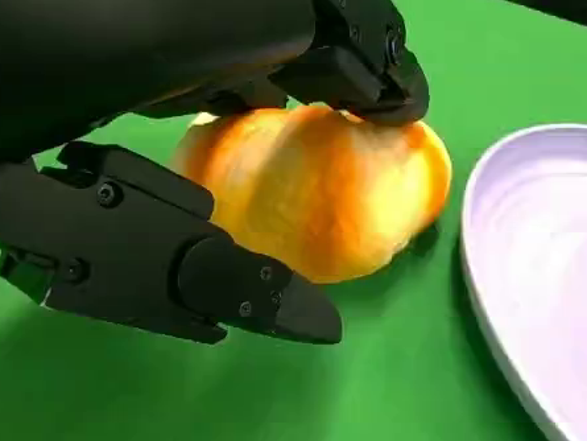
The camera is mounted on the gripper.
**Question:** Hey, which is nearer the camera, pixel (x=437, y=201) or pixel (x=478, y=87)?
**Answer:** pixel (x=437, y=201)

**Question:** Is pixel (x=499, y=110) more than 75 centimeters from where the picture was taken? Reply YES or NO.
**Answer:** NO

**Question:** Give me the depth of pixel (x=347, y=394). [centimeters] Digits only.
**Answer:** 16.3

